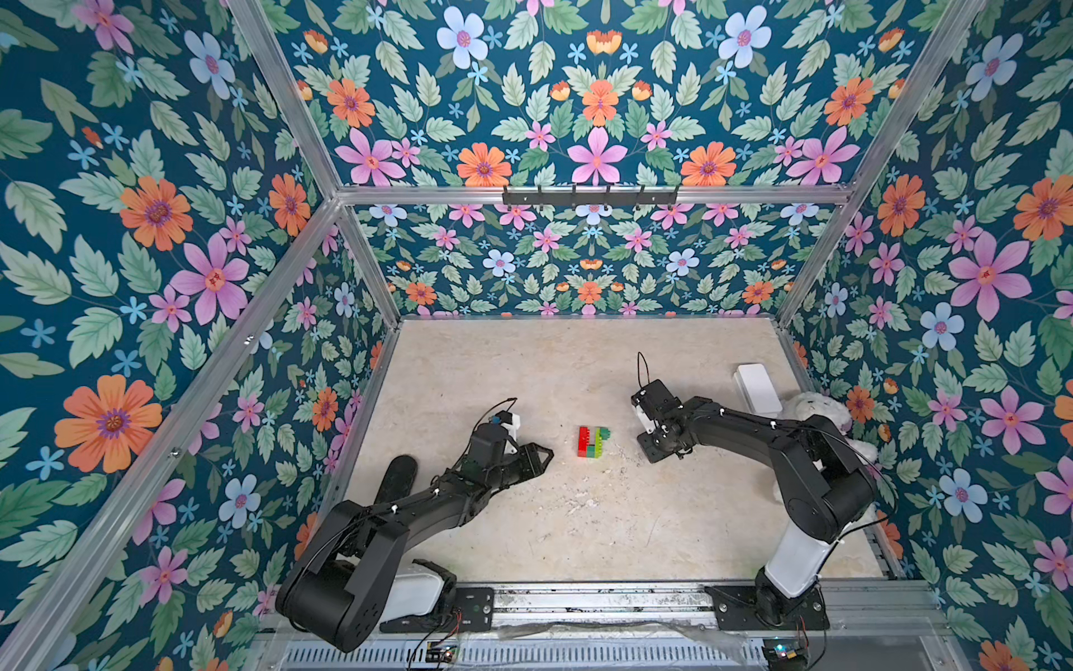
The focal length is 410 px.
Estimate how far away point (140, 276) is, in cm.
54.2
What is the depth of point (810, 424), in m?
0.527
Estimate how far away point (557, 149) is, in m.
0.879
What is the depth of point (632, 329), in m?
1.205
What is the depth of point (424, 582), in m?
0.604
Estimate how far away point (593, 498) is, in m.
0.887
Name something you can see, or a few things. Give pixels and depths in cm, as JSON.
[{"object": "black hook rail", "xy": [508, 198], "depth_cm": 93.1}]
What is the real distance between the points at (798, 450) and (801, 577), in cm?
24.1
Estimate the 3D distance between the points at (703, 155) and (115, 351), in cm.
103.8
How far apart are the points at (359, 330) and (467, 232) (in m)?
0.398
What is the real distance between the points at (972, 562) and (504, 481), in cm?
82.1
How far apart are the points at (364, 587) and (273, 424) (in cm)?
52.2
